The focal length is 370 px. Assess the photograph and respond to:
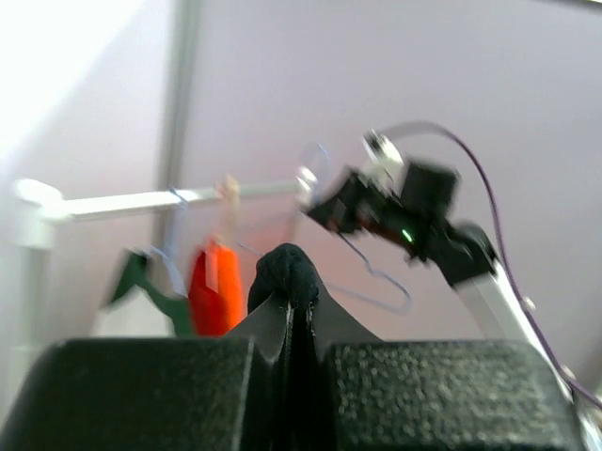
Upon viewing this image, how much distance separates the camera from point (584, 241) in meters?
0.686

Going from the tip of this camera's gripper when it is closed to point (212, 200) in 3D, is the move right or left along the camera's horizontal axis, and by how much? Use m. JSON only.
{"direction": "left", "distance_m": 0.135}

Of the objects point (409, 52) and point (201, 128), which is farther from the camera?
point (201, 128)

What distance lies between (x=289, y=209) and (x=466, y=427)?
830 mm

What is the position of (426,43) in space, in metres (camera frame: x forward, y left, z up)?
(0.678, -0.228, 0.344)

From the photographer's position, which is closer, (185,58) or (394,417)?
(394,417)

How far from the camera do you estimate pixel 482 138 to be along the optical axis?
2.273 ft

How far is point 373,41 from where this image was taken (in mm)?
703

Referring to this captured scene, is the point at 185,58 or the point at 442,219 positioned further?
the point at 185,58

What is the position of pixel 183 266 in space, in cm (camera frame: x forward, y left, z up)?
(100.5, 32.9, -10.4)

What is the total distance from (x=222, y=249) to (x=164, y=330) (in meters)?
0.149

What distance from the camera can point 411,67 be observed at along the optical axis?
2.284ft

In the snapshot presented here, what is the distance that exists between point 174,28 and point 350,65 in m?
0.388

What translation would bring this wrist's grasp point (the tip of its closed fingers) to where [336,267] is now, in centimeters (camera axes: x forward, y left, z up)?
(71.8, -7.7, -7.4)

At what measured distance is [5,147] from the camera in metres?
0.535

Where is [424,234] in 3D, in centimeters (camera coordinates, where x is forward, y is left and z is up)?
(48.3, -15.9, -0.8)

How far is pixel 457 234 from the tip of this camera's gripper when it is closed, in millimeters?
369

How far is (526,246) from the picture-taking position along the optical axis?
28.39 inches

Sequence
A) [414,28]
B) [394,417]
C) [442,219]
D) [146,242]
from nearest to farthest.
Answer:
[394,417]
[442,219]
[414,28]
[146,242]

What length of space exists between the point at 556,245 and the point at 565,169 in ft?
0.481

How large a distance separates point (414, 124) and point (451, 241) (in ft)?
1.128

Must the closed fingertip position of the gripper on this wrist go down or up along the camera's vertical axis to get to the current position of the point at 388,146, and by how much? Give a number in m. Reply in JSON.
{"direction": "up", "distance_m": 0.139}

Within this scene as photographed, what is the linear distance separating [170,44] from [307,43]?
29.9 cm

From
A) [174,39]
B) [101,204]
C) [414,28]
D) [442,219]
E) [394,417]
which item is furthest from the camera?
[174,39]

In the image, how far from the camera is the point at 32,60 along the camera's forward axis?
533 millimetres

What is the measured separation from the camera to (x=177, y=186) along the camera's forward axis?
3.049 ft

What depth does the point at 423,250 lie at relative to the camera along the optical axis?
0.485 m
